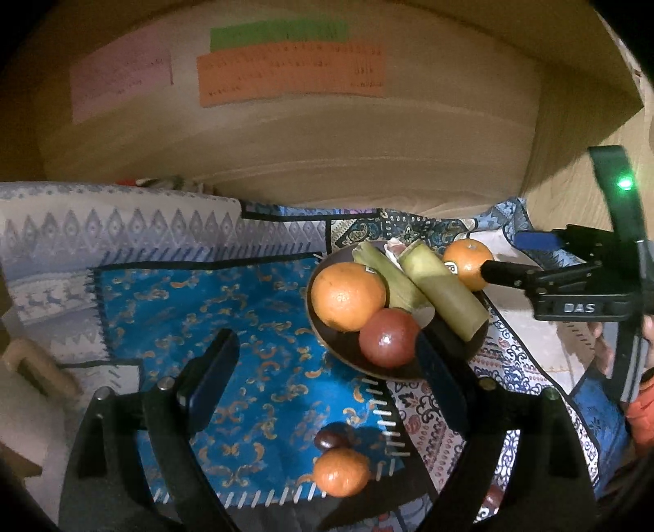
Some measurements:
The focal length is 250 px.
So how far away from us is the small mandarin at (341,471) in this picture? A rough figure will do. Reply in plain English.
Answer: The camera is 114 millimetres from the small mandarin at (341,471).
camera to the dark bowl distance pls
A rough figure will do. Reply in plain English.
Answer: About 206 millimetres from the camera.
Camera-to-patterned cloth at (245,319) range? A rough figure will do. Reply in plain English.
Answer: Somewhere near 240 millimetres.
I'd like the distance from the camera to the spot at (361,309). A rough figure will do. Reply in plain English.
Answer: About 200 millimetres from the camera.
